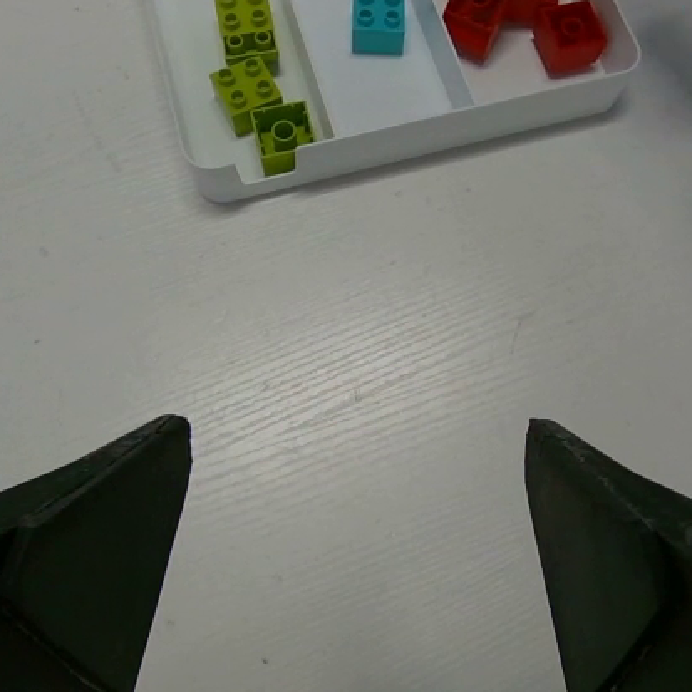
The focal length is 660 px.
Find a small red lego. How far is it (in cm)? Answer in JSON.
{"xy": [570, 36], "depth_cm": 38.8}
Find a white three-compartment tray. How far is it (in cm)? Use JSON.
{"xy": [418, 103], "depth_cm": 39.6}
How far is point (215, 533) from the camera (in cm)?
32.5
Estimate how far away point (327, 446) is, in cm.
33.9
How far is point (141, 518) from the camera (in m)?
0.12
